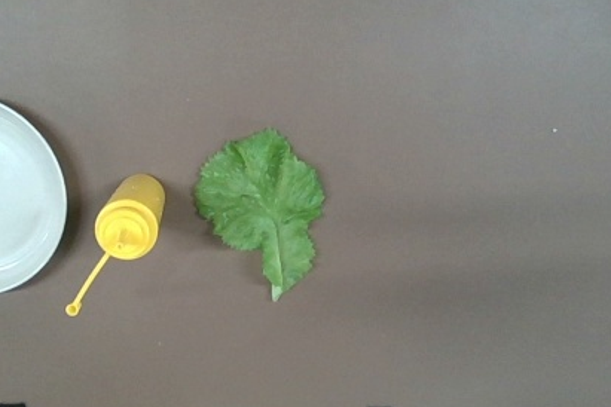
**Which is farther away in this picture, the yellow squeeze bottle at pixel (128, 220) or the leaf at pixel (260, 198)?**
the leaf

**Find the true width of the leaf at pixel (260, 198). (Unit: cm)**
13.7 cm

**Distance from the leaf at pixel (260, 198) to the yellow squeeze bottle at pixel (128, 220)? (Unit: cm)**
15.7 cm

